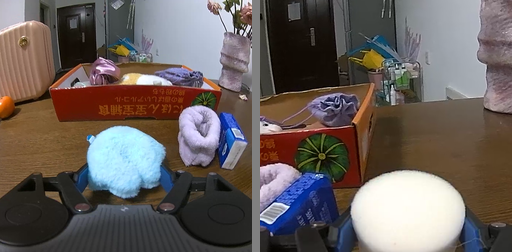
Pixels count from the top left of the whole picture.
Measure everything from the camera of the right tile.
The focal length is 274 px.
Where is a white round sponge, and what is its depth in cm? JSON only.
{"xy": [407, 222], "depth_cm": 11.1}
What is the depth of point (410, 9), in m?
2.057
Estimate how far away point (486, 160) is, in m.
0.330
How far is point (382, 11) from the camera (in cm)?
269.7
